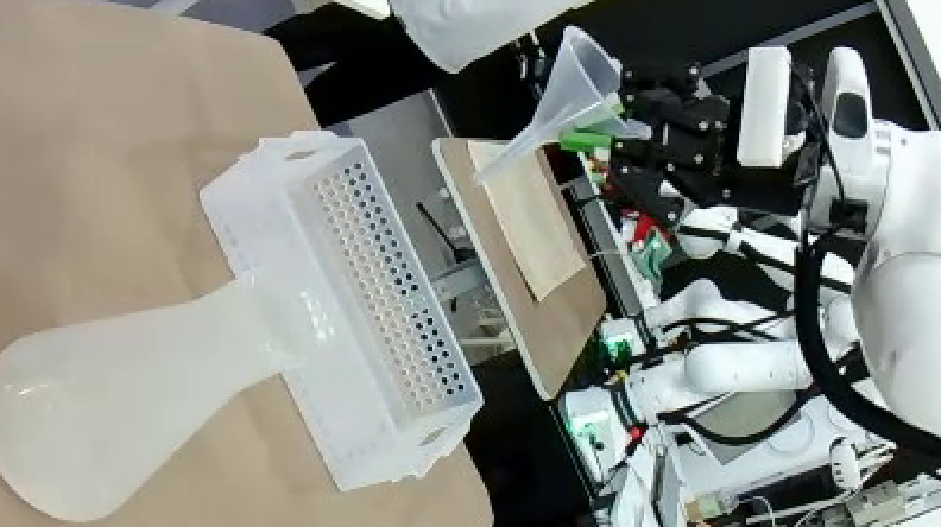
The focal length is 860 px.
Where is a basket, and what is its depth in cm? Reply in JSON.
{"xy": [281, 224], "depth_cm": 63.5}
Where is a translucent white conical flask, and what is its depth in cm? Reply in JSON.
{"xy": [91, 402], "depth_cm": 43.2}
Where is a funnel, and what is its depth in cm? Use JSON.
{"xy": [585, 74], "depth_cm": 60.0}
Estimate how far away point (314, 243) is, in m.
0.804
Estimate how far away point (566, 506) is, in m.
2.045
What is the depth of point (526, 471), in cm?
204.8
